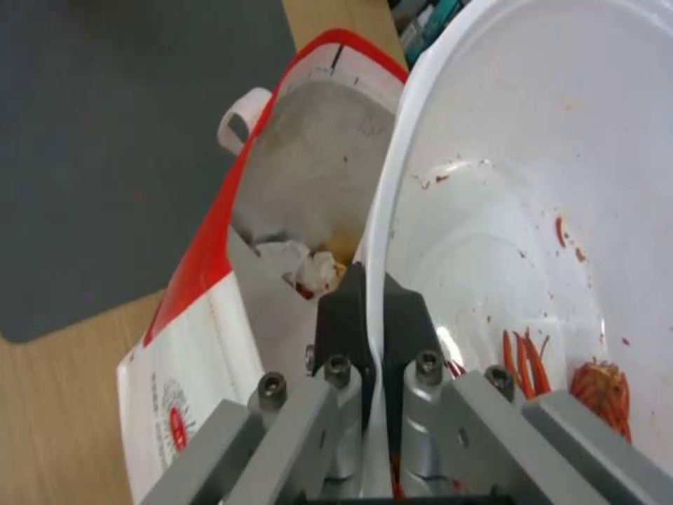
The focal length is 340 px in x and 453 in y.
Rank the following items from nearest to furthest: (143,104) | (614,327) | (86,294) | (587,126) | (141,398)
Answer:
(587,126)
(614,327)
(141,398)
(86,294)
(143,104)

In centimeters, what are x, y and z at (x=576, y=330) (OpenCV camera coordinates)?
(14.3, 3.6, 20.2)

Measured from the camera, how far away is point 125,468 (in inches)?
13.03

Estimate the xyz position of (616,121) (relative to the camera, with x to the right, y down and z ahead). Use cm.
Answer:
(14.3, -5.0, 17.3)

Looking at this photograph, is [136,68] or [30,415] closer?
[30,415]

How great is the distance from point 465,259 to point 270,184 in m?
0.190

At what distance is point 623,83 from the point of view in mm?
163

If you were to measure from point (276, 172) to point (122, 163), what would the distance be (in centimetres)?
20.2

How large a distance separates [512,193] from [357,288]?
0.406 feet

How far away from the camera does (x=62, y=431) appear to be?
0.311 meters

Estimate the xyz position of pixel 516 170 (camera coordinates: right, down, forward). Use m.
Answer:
(0.101, -0.034, 0.192)

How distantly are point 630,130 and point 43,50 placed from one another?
1.686 ft

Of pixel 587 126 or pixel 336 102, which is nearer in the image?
pixel 587 126

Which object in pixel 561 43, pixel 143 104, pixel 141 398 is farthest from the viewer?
pixel 143 104

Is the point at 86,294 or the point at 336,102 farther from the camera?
the point at 86,294

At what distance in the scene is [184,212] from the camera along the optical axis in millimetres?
407

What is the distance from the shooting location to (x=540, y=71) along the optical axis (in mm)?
163

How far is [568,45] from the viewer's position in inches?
6.09

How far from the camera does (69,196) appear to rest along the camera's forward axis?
0.349 m

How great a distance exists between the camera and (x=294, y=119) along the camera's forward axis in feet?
0.858

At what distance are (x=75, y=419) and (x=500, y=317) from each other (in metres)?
0.374

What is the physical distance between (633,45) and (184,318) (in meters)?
0.234

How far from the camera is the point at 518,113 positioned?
0.175 metres
